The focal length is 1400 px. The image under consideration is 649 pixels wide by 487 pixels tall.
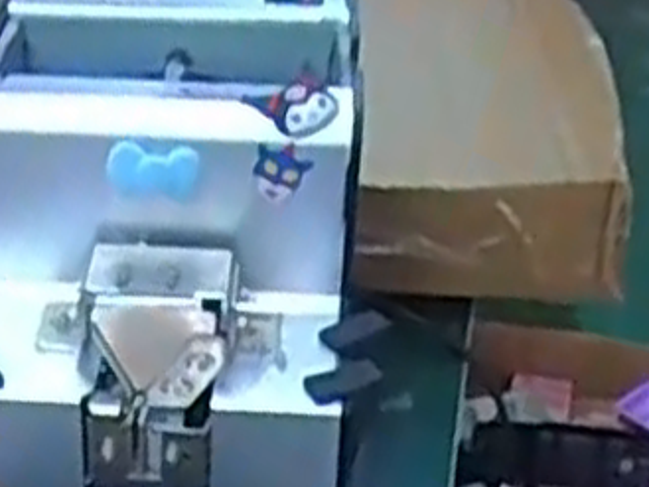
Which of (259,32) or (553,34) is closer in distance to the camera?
(259,32)

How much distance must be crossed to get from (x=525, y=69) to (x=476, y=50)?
0.054 m

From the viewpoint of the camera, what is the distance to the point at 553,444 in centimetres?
100.8

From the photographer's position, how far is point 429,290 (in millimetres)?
610

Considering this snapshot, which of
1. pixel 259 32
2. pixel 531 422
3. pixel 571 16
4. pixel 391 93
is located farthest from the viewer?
pixel 531 422

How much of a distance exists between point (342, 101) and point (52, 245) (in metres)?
0.102

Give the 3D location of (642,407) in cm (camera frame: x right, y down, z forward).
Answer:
(23.2, 12.0, 105.2)

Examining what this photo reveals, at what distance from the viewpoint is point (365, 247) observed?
23.61 inches

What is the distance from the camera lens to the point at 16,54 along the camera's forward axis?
1.610 ft

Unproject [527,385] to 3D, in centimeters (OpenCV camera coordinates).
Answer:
(15.2, 10.7, 106.8)

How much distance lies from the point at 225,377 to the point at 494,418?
2.059 ft

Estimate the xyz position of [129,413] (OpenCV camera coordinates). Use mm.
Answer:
(-57, 50, 406)

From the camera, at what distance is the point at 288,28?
19.13 inches

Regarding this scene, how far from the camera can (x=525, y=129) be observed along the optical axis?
2.719ft

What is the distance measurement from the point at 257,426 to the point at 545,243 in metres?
0.224

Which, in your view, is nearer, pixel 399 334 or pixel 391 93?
pixel 399 334

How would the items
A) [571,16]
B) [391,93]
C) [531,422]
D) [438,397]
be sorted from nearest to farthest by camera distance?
1. [438,397]
2. [571,16]
3. [391,93]
4. [531,422]

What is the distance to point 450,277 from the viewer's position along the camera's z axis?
604 millimetres

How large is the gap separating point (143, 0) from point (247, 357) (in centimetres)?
14.5

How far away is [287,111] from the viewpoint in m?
0.418

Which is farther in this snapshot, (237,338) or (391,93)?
(391,93)

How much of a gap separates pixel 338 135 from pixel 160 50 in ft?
0.330

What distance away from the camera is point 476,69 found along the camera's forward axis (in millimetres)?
866
